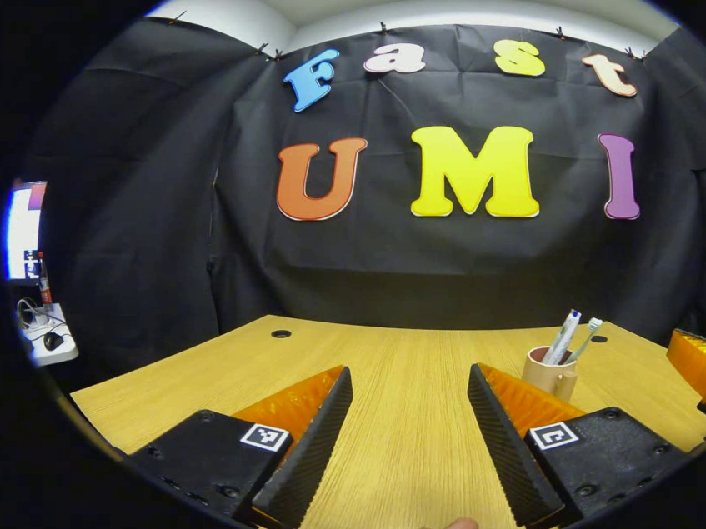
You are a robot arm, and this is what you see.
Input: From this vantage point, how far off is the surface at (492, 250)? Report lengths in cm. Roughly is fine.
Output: 47 centimeters.
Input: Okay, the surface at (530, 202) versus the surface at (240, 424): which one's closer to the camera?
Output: The surface at (240, 424).
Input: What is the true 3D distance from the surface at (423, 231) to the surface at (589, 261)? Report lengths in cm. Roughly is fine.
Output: 38 centimeters.
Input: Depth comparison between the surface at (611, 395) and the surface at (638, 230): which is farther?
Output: The surface at (638, 230).
